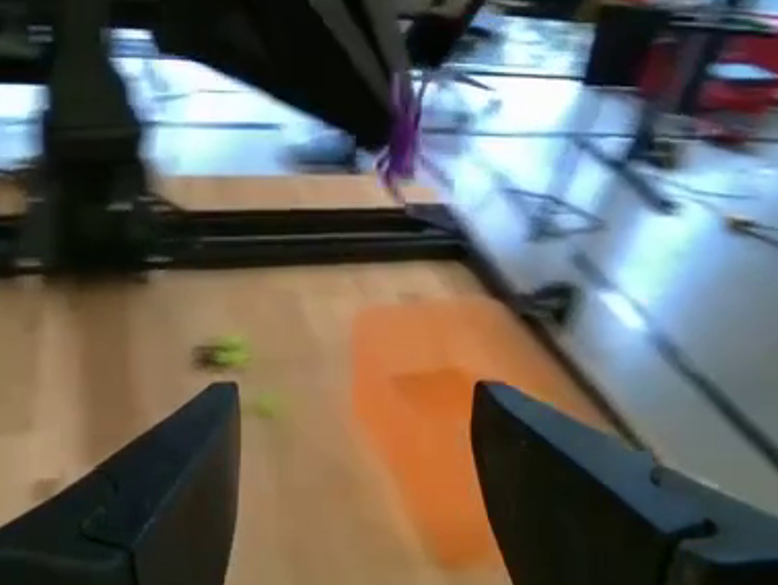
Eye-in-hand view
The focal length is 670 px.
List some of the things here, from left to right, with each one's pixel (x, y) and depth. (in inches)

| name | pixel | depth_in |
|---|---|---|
| small dark brown object | [206, 357] | 21.0 |
| orange mat | [416, 367] | 21.7 |

